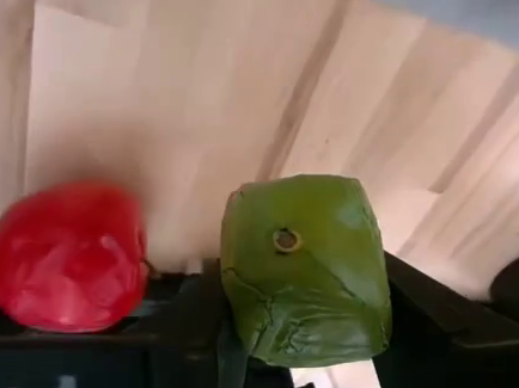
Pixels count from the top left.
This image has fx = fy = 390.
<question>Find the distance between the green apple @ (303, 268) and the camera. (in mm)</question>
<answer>72 millimetres.</answer>
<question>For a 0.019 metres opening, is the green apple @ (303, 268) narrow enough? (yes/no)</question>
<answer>No.</answer>
